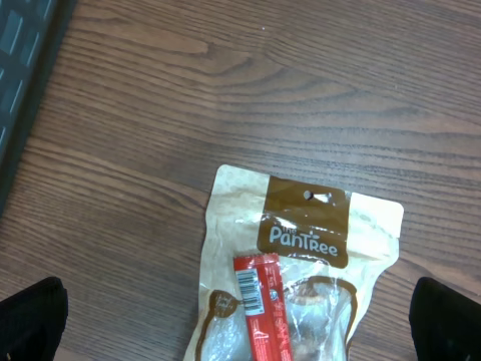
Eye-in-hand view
gap between jaw tips and the snack pouch located at x=329, y=227 in centimeters? Return JSON.
Answer: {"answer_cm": 18.0}
